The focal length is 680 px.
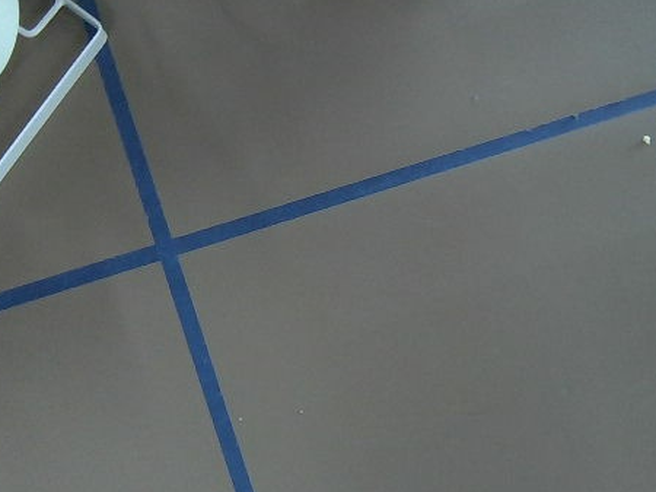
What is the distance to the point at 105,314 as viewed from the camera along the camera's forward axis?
0.395 m

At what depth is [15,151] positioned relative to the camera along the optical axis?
0.388 metres

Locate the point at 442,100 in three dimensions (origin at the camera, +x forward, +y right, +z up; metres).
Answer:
(0.420, 0.071, 0.090)

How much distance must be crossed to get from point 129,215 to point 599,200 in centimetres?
28.9

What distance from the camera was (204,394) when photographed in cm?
39.7

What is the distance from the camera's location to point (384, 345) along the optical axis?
40.7 centimetres

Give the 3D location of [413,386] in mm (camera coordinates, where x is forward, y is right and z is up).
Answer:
(407, 52, -85)

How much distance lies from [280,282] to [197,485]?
4.95 inches

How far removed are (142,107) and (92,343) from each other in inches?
5.45

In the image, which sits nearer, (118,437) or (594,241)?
(118,437)

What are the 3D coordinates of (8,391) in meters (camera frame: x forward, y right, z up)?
(0.388, -0.178, -0.081)

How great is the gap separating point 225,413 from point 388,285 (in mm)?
122

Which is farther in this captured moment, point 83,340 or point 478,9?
point 478,9

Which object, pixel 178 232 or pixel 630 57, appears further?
pixel 630 57

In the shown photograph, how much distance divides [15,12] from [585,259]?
1.109 feet

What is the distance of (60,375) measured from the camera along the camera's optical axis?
0.391 m

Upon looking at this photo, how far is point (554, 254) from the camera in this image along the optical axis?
41.9cm

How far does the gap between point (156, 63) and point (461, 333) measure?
242mm

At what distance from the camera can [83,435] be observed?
0.390 m

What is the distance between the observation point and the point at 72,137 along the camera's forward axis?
0.400m

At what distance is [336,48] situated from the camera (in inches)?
16.37
